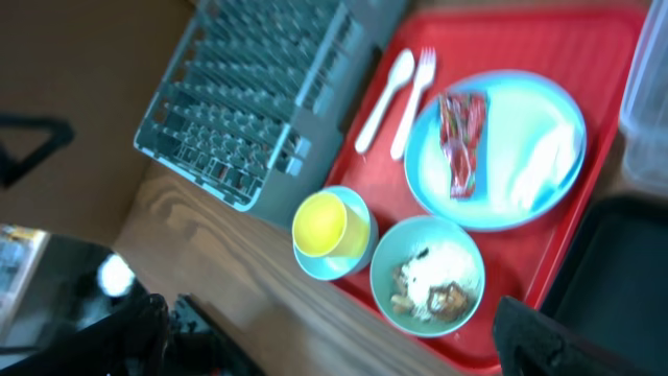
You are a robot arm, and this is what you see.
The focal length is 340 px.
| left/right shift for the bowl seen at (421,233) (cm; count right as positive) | +10.0 |
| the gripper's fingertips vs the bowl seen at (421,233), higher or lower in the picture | lower |
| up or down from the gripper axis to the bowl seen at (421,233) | down |
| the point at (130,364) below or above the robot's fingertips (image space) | below |
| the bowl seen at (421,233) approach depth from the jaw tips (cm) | 25.6 |
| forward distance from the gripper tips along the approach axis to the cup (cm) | 27.6 |
